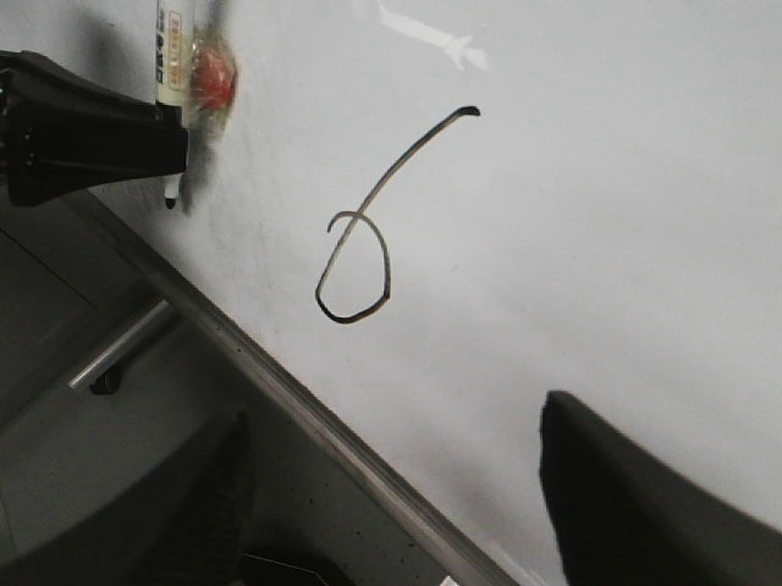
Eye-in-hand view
Measured at the fingertips, my distance to the marker is 22 centimeters.
In the pointing direction, the distance still to close between the jaws and the whiteboard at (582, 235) is 9 centimeters.
The side of the gripper that the whiteboard is on is the right.
